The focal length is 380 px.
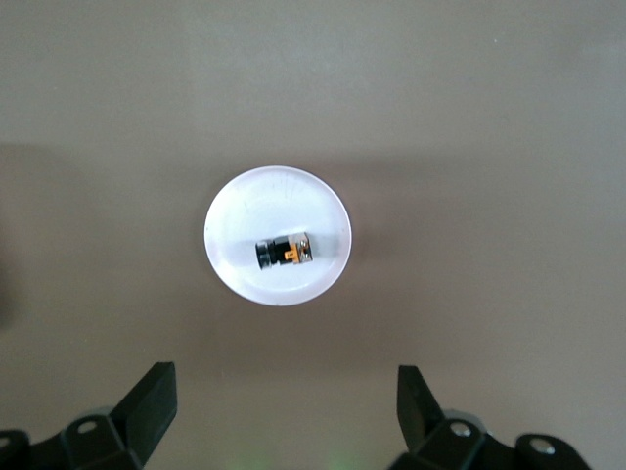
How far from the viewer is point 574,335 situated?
1.791 ft

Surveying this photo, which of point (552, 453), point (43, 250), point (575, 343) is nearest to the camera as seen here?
point (552, 453)

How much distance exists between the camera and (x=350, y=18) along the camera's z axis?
416 mm

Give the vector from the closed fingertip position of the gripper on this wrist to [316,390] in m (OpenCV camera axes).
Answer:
(0.012, 0.172, 0.407)

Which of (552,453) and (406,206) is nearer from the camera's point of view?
(552,453)

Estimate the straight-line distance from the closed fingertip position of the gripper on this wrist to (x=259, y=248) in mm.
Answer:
311

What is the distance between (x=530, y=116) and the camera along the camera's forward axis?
17.75 inches

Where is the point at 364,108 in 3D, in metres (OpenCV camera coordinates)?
(0.058, -0.152, 0.447)

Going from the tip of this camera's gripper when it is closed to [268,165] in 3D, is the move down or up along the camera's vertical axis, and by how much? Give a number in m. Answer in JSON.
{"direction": "up", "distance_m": 0.147}

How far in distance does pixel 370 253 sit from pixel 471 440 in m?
0.406

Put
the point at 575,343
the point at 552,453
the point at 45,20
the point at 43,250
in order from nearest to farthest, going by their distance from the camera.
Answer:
1. the point at 552,453
2. the point at 45,20
3. the point at 43,250
4. the point at 575,343

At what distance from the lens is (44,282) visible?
1.680 feet

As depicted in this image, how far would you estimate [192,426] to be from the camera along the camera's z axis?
591mm

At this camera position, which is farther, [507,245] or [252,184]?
[507,245]

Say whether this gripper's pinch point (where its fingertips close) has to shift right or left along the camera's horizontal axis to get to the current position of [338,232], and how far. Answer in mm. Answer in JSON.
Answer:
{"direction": "right", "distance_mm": 41}

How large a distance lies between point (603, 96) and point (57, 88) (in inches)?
25.30

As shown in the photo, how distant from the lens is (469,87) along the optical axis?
440mm

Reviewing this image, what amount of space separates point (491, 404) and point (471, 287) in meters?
0.209

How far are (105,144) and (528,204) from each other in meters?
0.536

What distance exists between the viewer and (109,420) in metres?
0.111

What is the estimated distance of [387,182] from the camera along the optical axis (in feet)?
1.559

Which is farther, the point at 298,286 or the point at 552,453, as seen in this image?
the point at 298,286

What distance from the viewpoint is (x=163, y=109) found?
44.5cm

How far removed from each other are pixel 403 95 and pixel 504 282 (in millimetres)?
288

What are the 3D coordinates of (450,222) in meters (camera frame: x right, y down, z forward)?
(0.176, -0.018, 0.492)

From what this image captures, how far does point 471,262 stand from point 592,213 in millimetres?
165

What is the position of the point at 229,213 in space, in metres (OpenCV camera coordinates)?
(-0.109, -0.029, 0.481)
